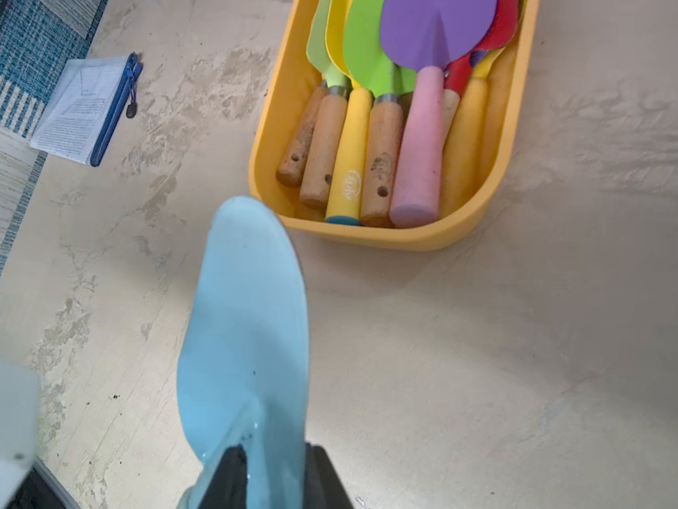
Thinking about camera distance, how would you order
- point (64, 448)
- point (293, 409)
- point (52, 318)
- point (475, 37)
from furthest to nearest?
point (52, 318) → point (64, 448) → point (475, 37) → point (293, 409)

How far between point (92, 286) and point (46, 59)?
45.2cm

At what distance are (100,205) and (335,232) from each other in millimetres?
386

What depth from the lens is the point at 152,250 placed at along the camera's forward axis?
0.378 m

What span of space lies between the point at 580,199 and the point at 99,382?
0.448 m

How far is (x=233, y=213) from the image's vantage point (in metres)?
0.097

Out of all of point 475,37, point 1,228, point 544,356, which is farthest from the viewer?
point 1,228

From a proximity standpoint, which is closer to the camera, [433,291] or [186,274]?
[433,291]

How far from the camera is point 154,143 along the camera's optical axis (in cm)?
42.7

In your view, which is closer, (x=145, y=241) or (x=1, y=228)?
(x=145, y=241)

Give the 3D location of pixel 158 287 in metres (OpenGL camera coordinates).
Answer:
(-0.195, -0.033, -0.358)

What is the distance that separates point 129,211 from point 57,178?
217mm

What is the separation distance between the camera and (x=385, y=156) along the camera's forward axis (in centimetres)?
24.2

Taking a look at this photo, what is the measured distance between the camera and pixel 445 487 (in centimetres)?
23.0

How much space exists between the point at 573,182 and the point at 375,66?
14.7 cm

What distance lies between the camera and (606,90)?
0.866 ft

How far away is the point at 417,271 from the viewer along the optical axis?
272mm

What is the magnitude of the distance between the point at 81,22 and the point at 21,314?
0.517m

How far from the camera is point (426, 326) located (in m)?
0.259

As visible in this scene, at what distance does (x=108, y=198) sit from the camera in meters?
0.434

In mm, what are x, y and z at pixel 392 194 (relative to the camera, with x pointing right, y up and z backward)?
(29, 33, -224)

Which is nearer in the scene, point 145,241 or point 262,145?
point 262,145

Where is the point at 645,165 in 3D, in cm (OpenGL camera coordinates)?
(17.0, 4.7, -24.5)
